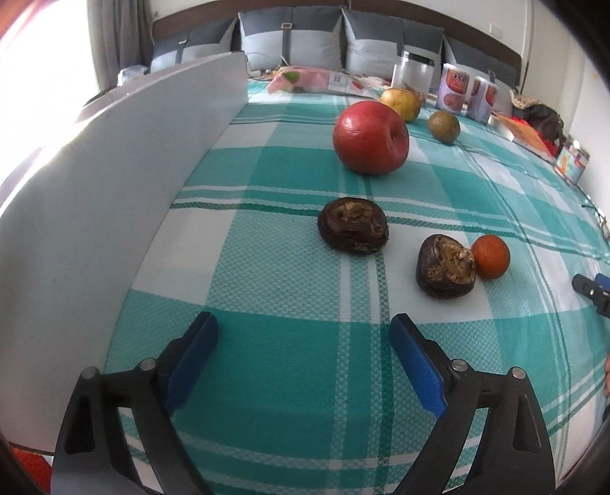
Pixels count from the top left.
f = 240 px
Question: the camera and the yellow fruit located at (x=401, y=104) more than 10cm apart?
Answer: Yes.

Question: What's the spatial distance between the surface at (x=121, y=129) and the yellow fruit located at (x=401, y=104)?
Answer: I'd say 34.1cm.

Question: For this image, is the camera closer to the greenish-brown fruit located at (x=443, y=126) or not, when compared with the red apple located at (x=371, y=139)?
Answer: No.

